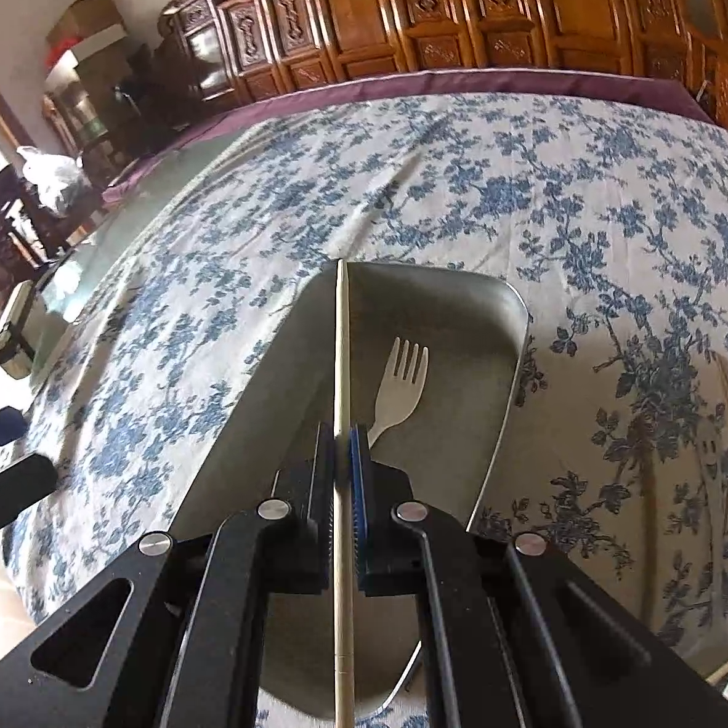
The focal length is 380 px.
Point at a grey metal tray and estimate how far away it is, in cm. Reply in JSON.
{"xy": [504, 309], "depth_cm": 18.0}
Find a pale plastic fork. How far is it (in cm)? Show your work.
Pixel: (399, 383)
Edges: (378, 390), (419, 402)
Size in pixels = sqrt((419 - 378)^2 + (402 - 390)^2) = 43 px
Real size: about 2.4 cm
Depth = focal length * real size / size in pixels = 380 * 2.4 / 43 = 21.2 cm
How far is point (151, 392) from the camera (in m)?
0.288
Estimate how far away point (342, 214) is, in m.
0.344
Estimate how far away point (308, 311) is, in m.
0.213
